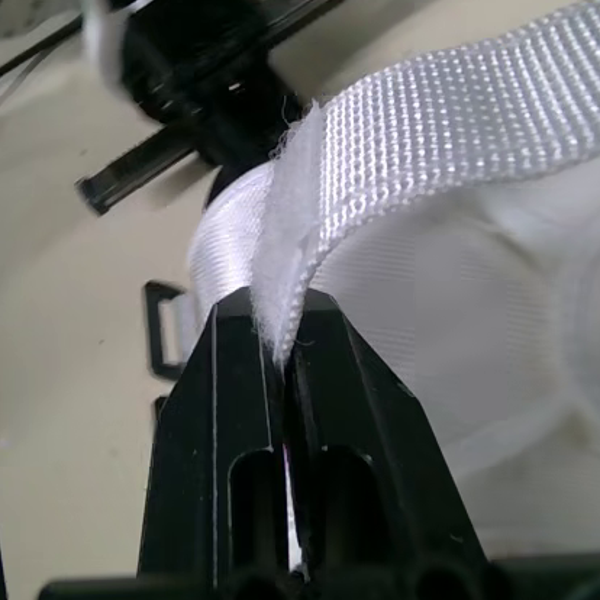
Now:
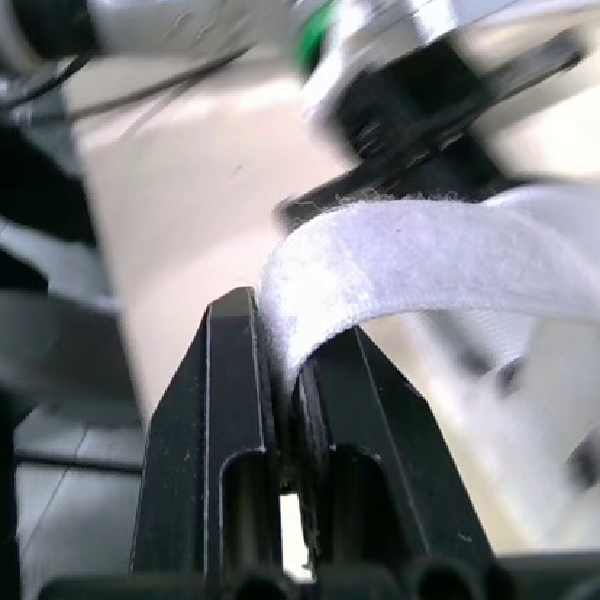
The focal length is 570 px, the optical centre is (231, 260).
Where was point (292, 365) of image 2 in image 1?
moved
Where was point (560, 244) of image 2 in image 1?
moved
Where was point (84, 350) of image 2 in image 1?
hidden
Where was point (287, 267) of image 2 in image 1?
moved
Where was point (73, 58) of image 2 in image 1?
out of view
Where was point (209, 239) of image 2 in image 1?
[47, 233]
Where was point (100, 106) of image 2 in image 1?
out of view
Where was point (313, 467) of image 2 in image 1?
on the gripper
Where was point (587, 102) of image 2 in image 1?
[440, 20]
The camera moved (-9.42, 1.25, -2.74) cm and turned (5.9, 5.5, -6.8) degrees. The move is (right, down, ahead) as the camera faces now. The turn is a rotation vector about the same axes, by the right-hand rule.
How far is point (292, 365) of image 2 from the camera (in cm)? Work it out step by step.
Match in image 1: it moved, so can't triangulate
Estimated depth ≈ 7.1 cm
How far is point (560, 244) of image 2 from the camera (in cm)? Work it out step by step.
Match in image 1: it moved, so can't triangulate
Estimated depth ≈ 7.4 cm
